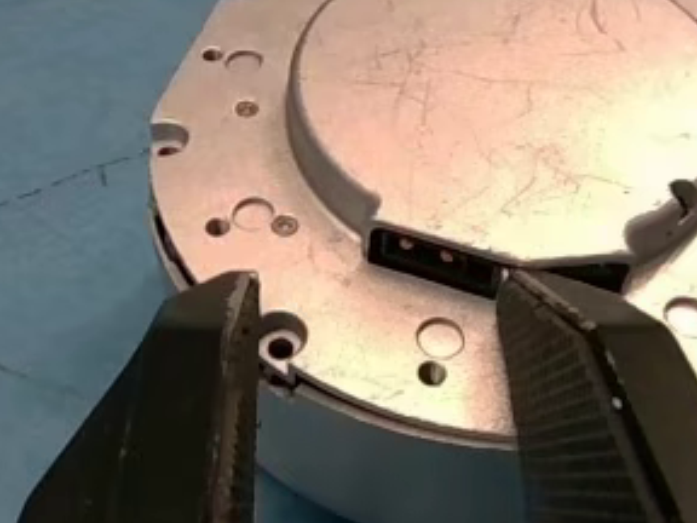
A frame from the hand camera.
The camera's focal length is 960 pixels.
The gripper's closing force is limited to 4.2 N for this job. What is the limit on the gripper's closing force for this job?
The gripper's closing force is limited to 4.2 N.
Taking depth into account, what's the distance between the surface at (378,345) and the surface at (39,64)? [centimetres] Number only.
14.2
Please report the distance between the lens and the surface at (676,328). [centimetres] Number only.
10.5
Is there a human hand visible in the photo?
No, there is no human hand visible in the photo.
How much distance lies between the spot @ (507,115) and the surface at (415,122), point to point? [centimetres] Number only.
1.2
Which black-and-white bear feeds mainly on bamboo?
The giant panda
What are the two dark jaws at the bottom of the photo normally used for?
They are normally used for grasping and holding objects.
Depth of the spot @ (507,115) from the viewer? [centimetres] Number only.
11.8
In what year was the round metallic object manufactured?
The photo does not reveal the year in which the round metallic object was manufactured.
